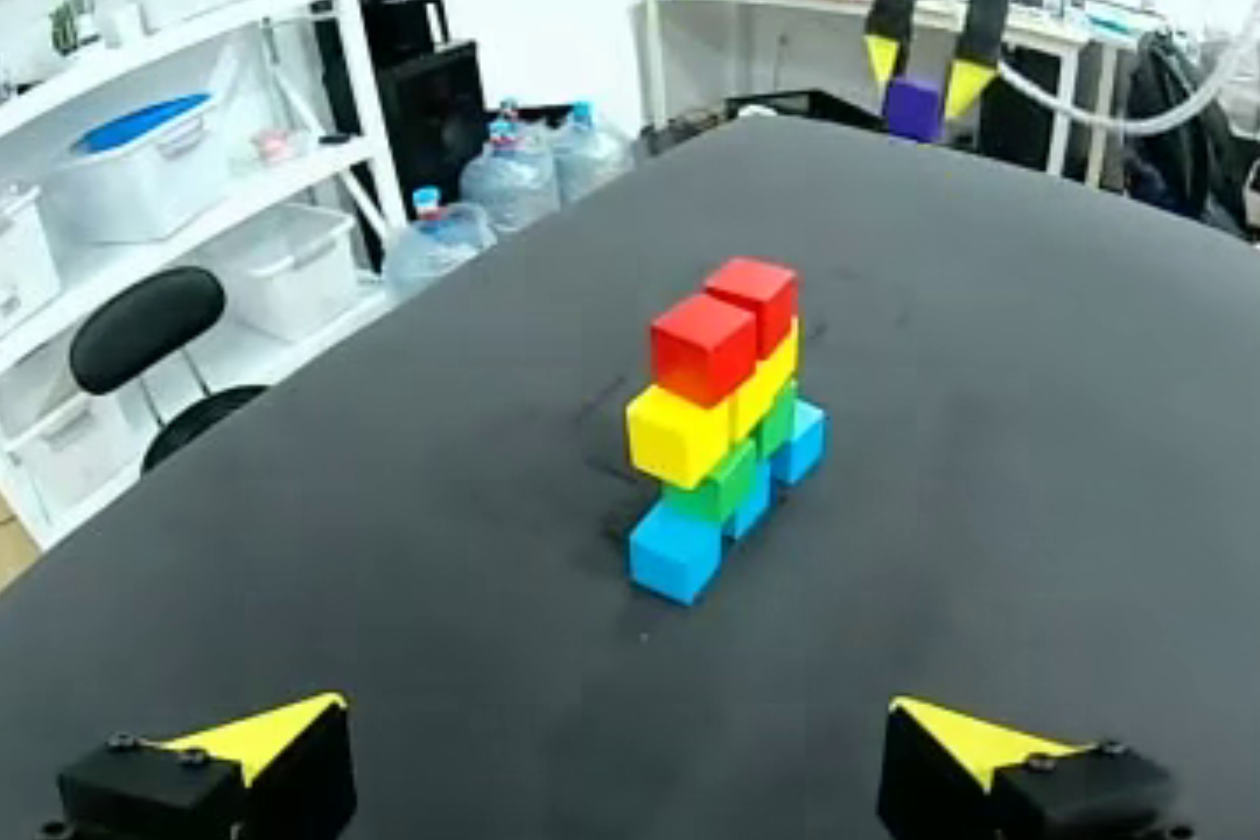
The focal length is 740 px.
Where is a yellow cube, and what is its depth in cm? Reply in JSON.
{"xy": [677, 439], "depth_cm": 28.3}
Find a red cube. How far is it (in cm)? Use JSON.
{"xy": [701, 337], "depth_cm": 27.6}
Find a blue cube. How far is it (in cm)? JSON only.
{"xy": [670, 547], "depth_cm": 31.2}
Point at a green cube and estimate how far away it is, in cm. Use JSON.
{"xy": [715, 495], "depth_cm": 30.6}
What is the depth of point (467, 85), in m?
1.853
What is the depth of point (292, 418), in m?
0.461
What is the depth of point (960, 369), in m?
0.438
